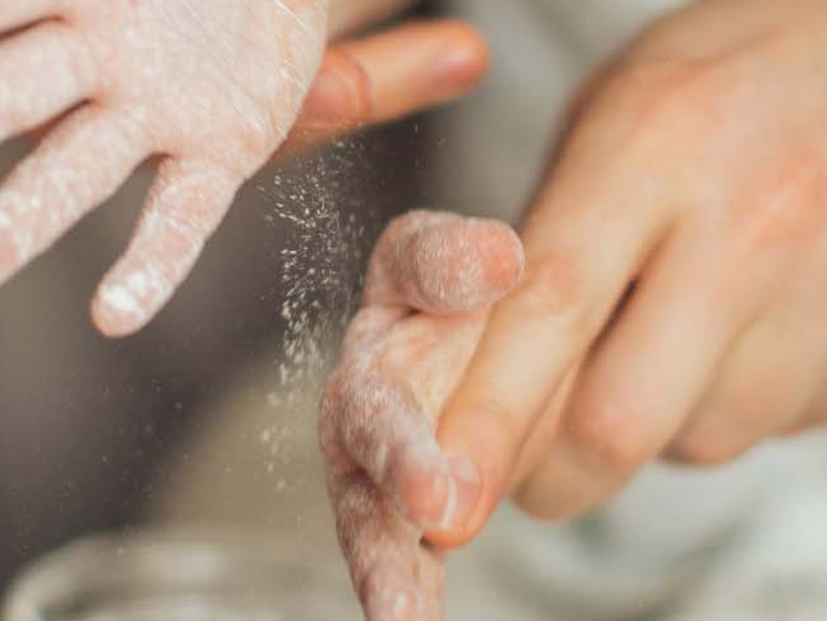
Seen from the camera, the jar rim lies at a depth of 601 millimetres.
